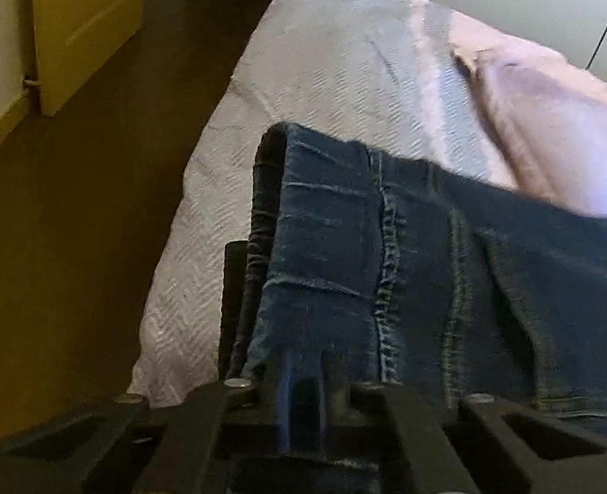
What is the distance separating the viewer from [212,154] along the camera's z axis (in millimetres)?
545

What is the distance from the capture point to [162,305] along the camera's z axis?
415mm

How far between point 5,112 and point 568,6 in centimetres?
212.6

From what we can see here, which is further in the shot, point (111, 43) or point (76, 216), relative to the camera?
point (111, 43)

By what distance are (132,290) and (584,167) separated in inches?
36.42

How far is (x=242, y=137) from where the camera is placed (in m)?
0.558

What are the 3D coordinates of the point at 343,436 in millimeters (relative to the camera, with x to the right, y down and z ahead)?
(8, 38, 96)

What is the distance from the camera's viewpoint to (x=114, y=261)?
1.130 m

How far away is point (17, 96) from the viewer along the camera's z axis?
4.418ft

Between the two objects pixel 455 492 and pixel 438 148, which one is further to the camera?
pixel 438 148

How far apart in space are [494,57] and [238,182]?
529 millimetres

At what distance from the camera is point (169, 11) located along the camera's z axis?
6.906 feet

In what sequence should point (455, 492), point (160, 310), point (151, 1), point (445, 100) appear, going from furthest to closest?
point (151, 1) > point (445, 100) > point (160, 310) > point (455, 492)

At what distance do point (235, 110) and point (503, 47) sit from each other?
71.7cm

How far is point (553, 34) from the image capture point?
181.8 centimetres

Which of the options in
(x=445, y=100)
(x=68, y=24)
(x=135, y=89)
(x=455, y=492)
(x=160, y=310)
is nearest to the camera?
(x=455, y=492)

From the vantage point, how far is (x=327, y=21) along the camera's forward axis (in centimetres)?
79.3

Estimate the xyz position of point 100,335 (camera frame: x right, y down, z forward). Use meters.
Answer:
(-0.427, 0.186, 0.995)

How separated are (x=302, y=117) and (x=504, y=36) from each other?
0.759 metres

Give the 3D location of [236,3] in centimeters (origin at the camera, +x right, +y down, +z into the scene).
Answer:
(-33.5, -120.8, 229.6)

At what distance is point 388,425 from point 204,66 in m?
1.906

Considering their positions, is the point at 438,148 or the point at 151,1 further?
the point at 151,1

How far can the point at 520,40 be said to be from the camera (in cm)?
106.7
